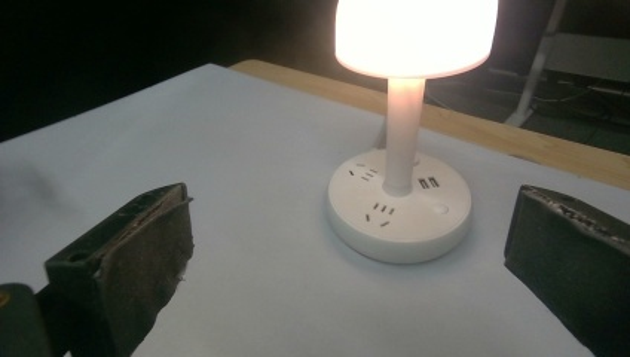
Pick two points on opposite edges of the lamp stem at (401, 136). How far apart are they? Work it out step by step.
True size: about 2.1 cm
Edge pixels: (387, 136), (417, 137)
Size in the image = sqrt((417 - 387)^2 + (137 - 136)^2) = 30 px
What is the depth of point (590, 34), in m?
1.48
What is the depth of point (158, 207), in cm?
7.5
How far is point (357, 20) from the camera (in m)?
0.17
